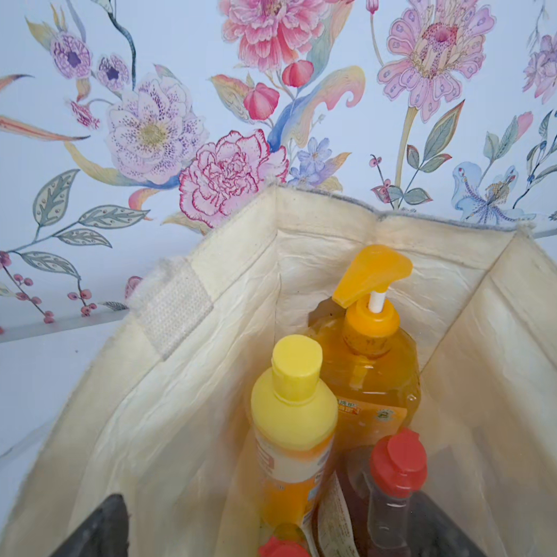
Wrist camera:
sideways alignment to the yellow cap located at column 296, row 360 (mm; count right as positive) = 15
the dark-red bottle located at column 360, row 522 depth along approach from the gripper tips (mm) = 83
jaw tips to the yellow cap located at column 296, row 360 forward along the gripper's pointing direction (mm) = 95
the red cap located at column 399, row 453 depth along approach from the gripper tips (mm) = 76
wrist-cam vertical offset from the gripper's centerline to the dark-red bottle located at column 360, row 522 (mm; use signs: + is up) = -125
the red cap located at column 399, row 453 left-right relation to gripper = right
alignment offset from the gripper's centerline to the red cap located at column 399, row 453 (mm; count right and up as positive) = 70, -61
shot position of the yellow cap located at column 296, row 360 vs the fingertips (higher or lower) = higher
